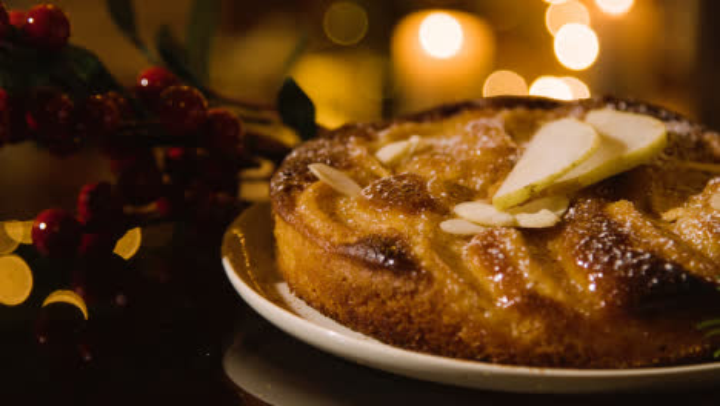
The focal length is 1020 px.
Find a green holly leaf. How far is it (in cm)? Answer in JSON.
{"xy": [297, 109], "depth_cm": 52.6}
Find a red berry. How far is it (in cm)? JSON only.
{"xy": [182, 109], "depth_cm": 48.4}
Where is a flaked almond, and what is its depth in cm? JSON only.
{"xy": [542, 205], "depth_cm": 40.7}
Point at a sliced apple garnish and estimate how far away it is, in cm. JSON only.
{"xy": [617, 146], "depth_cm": 43.2}
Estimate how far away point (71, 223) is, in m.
0.477
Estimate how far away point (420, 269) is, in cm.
37.6
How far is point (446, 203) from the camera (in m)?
0.416
